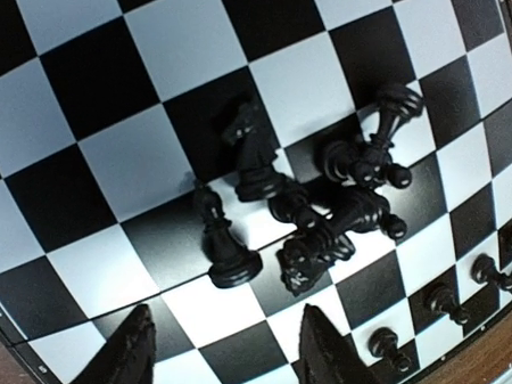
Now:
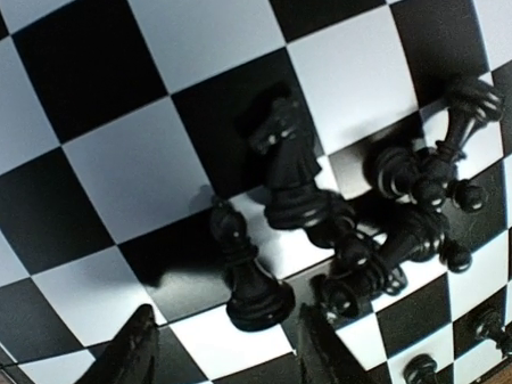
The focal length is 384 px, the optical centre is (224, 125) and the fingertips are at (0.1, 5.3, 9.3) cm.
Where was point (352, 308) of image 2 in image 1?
[305, 262]
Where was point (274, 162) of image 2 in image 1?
[241, 151]
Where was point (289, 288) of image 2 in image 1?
[257, 254]
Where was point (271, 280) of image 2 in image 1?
[242, 247]
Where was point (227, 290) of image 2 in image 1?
[209, 259]
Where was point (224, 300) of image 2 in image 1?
[207, 268]
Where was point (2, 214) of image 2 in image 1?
[24, 201]
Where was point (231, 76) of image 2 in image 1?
[208, 88]
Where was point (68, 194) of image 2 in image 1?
[81, 182]
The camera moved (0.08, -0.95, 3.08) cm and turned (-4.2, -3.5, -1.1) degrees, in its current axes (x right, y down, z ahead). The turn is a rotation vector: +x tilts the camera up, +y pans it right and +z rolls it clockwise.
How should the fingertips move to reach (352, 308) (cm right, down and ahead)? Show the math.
Match in image 1: (305, 262)
Lens distortion: too large to triangulate
Depth by eye ≈ 8.4 cm
Right of the camera ≈ 3.2 cm
Down from the camera ≈ 4.5 cm
From the fingertips = (right, down, depth) - fingertips = (3.2, 4.5, 8.4) - (0.1, 5.3, 9.3) = (3.1, -0.8, -0.9) cm
Between the fingers? maybe
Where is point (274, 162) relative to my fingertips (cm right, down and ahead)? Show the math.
Match in image 1: (241, 151)
Lens distortion: small
Without the rotation = (241, 151) rotated by (4.2, 3.5, 1.1) degrees = (264, 123)
Parallax in y = 123 - 162 = -39 px
Pixels from centre = 123 - 125 = -2 px
Depth = (focal length * move down - pixels from centre * move ahead) / parallax = (384 * (-0.95) - (-2) * 3.08) / (-39) = (-364.8 - (-6.16)) / (-39) = -358.64 / (-39) = 9.2 cm
Right of the camera = (x - centre x) * depth / focal length = (274 - 224) * 9.2 / 384 = 1.2 cm
Down from the camera = (y - centre y) * depth / focal length = (162 - 125) * 9.2 / 384 = 0.9 cm
From the fingertips = (right, down, depth) - fingertips = (1.2, 0.9, 9.2) - (0.1, 5.3, 9.3) = (1.1, -4.4, -0.1) cm
Between the fingers? no
